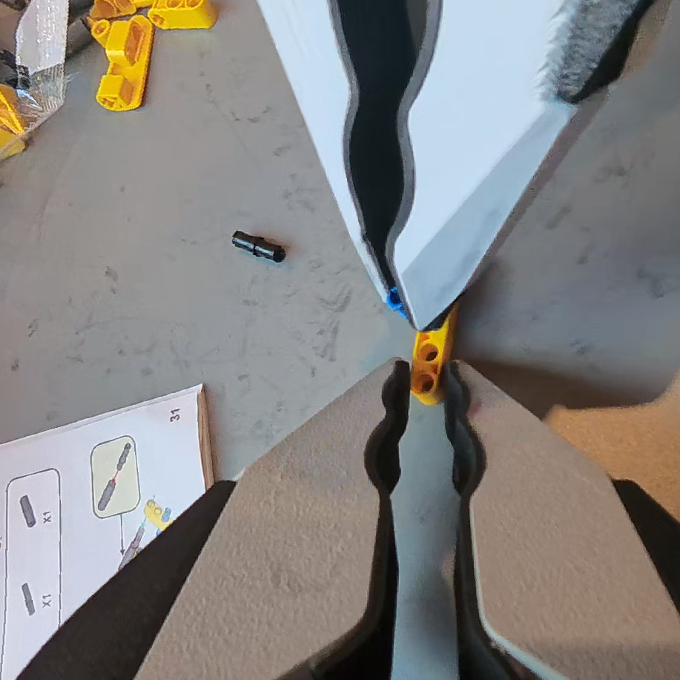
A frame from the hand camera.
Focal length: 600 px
The spot at pixel (601, 20) sits 7.0 cm from the camera.
The spot at pixel (315, 483) sits 9.4 cm from the camera.
The spot at pixel (486, 566) sits 7.5 cm from the camera.
The spot at pixel (474, 185) sits 9.5 cm from the camera.
The spot at pixel (518, 145) sits 8.6 cm from the camera.
